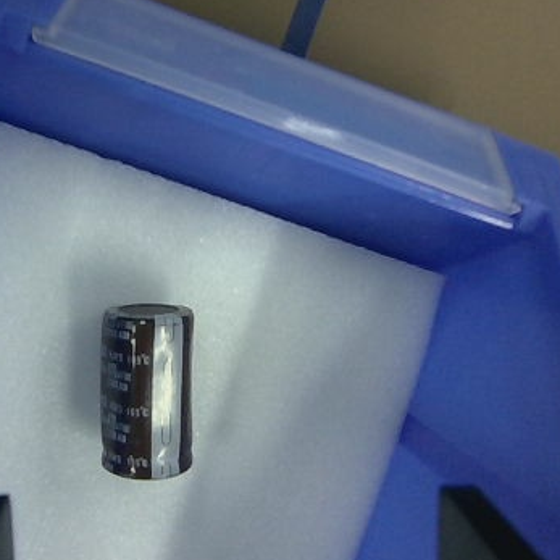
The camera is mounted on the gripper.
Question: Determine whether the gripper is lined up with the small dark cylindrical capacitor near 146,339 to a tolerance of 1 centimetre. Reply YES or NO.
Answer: NO

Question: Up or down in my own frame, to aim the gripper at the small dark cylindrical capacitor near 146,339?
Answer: The gripper should go up.

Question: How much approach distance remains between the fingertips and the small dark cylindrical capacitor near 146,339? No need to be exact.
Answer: Something like 7 centimetres.

